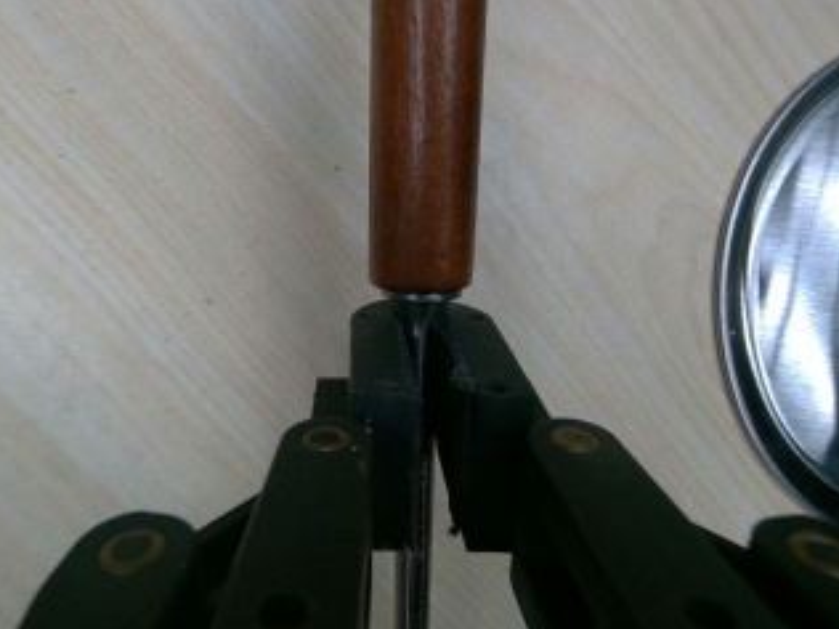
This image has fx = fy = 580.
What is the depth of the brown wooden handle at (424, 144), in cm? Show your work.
Actual size ≈ 1.5 cm
Edges: (373, 143), (476, 145)
Size in pixels = sqrt((476 - 373)^2 + (145 - 143)^2) = 103 px
Depth = focal length * actual size / size in pixels = 580 * 1.5 / 103 = 8.4 cm
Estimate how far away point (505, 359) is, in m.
0.087
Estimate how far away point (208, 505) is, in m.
0.133
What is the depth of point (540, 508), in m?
0.069
